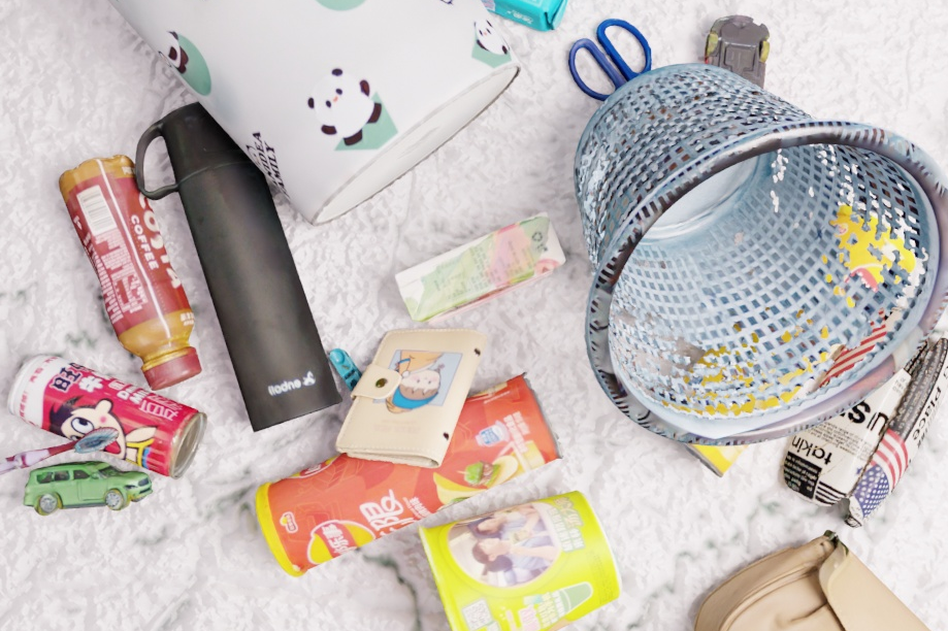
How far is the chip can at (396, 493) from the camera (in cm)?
69.1
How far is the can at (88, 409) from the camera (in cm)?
70.4
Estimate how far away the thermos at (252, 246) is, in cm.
70.6
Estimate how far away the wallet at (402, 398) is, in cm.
68.4
